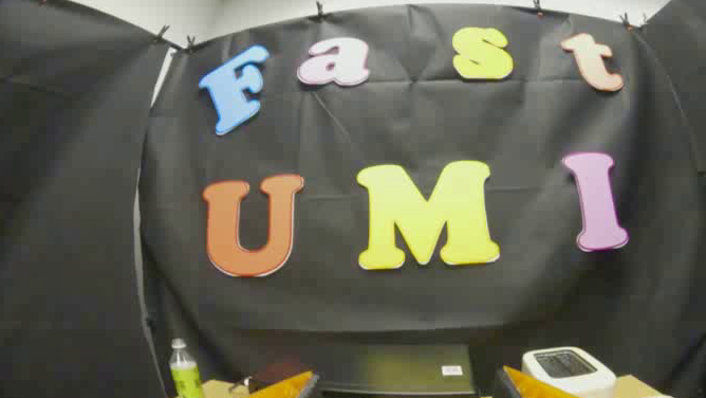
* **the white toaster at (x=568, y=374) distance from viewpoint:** 37.2 centimeters
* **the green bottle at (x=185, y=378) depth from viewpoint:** 55.2 centimeters
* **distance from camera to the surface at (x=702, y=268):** 60.8 centimeters
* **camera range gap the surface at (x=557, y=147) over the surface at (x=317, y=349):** 26.3 centimeters
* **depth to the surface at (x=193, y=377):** 56.4 centimeters
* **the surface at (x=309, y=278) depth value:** 84.7 centimeters
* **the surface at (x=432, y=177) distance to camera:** 89.3 centimeters
